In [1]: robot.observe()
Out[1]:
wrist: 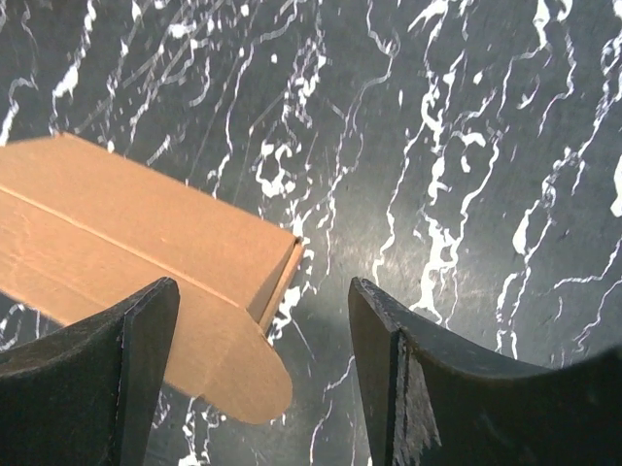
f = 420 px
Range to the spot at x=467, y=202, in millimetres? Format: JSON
{"estimate_mm": 313}
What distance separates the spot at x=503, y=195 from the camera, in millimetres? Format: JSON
{"estimate_mm": 314}
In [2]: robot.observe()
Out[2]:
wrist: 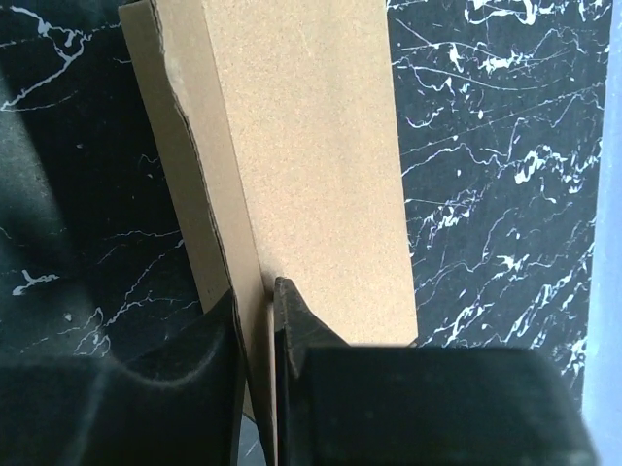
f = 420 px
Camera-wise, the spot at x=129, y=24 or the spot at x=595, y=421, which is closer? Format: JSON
{"estimate": "spot at x=129, y=24"}
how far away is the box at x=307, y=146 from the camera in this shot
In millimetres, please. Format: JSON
{"estimate_mm": 157}
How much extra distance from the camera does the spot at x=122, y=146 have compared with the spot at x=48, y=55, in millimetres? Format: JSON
{"estimate_mm": 22}
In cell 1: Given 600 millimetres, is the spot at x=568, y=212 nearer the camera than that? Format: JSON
{"estimate": true}
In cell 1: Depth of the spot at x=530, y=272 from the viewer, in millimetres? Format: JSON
{"estimate_mm": 307}
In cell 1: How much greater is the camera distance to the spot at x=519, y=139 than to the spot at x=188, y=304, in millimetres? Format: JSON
{"estimate_mm": 156}
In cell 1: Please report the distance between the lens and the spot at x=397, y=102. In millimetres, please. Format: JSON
{"estimate_mm": 324}
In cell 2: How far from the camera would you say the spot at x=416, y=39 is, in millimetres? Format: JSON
{"estimate_mm": 267}
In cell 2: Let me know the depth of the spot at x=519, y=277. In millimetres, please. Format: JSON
{"estimate_mm": 423}
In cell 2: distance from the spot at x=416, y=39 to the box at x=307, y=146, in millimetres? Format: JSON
{"estimate_mm": 157}
